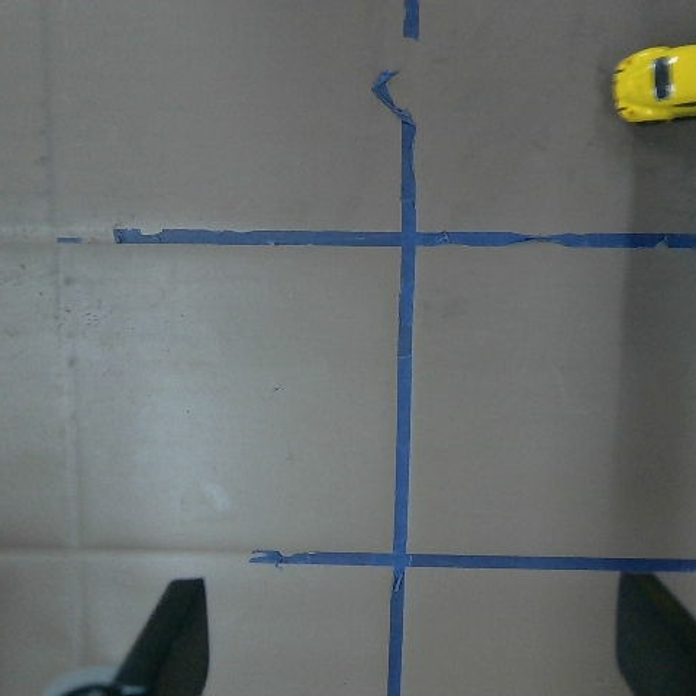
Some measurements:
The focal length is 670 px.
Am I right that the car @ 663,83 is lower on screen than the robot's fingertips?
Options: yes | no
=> no
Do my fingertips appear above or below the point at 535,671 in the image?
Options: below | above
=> above
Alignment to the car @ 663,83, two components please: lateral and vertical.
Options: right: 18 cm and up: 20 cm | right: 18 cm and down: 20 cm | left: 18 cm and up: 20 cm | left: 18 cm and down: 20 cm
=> right: 18 cm and up: 20 cm
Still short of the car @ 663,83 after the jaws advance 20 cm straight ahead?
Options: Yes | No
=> Yes
